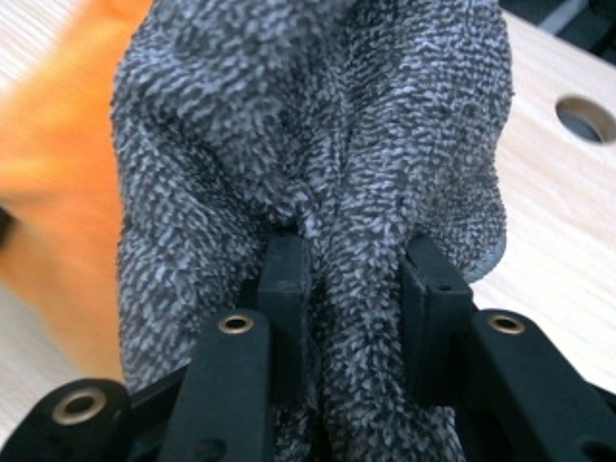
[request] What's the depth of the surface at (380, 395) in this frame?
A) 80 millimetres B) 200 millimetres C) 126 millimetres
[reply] A
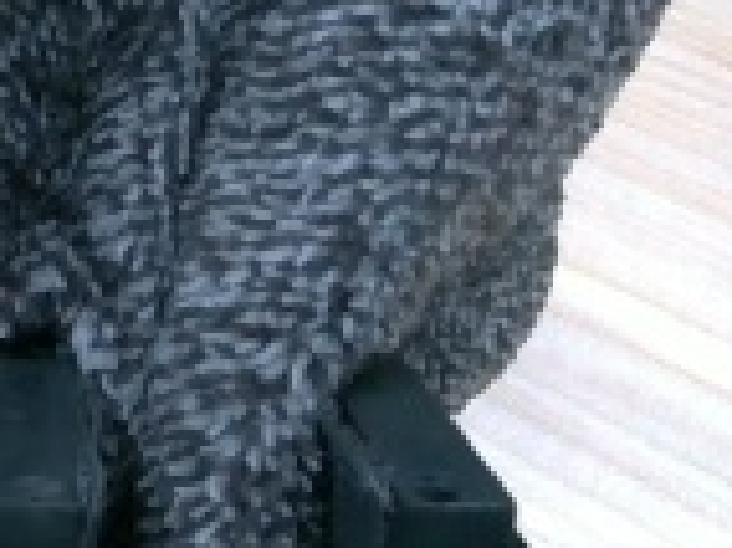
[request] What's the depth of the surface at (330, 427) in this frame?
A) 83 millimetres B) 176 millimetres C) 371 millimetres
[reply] A
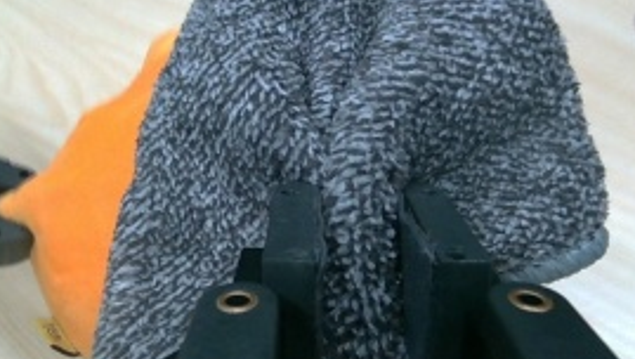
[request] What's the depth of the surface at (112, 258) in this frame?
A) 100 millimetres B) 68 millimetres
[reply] A
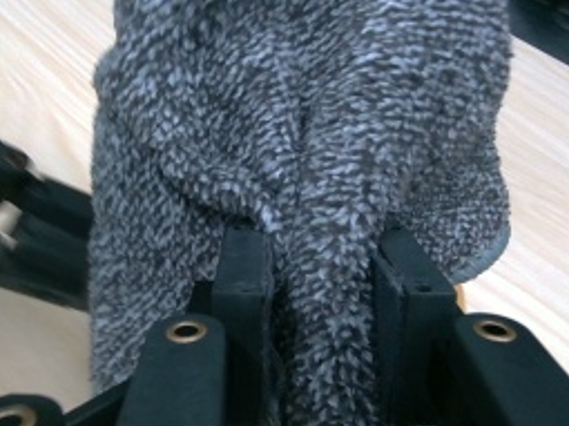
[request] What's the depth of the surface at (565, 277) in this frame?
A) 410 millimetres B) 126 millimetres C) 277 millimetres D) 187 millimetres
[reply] C
